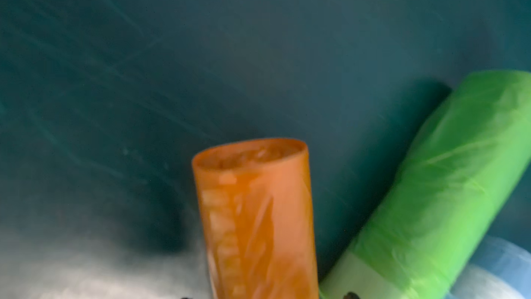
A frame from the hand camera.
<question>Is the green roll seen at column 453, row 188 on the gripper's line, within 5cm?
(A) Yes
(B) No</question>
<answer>B</answer>
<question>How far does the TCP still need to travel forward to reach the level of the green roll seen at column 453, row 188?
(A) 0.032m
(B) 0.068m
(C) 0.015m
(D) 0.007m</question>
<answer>A</answer>
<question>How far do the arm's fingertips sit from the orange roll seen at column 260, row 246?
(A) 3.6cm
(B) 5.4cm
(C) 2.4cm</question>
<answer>A</answer>
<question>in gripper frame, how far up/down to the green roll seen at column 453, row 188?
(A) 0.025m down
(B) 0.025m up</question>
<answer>B</answer>
